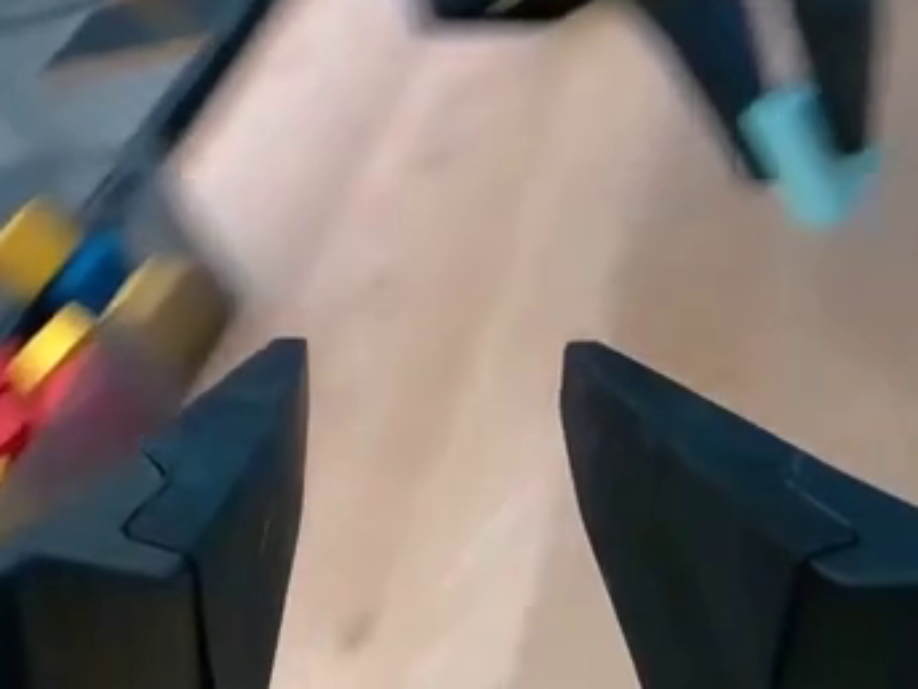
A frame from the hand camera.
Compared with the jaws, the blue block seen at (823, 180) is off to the right.
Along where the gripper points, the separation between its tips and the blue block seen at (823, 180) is 108 mm.
